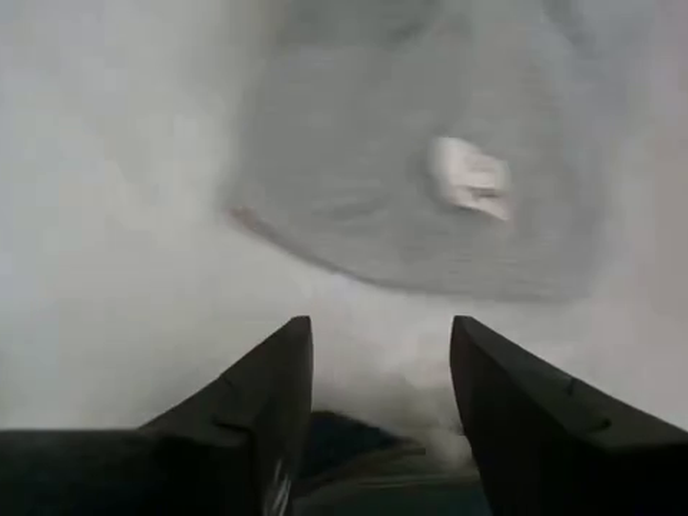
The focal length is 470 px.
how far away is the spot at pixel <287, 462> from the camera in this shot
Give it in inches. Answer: 3.2
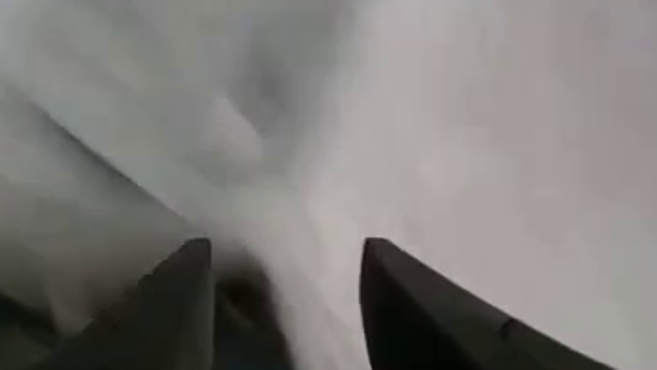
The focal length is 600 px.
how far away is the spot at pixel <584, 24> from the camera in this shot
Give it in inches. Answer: 10.4
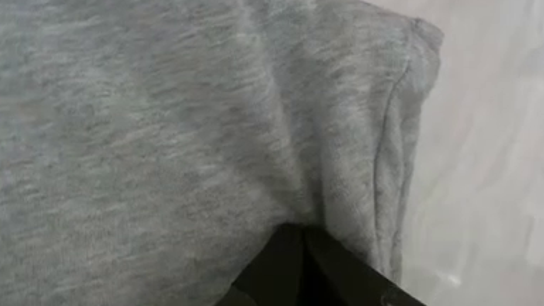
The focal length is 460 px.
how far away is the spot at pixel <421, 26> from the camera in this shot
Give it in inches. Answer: 4.3
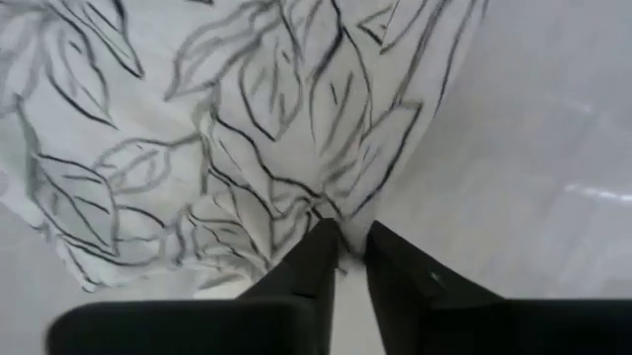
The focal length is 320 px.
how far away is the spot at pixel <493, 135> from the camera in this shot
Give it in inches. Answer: 5.6
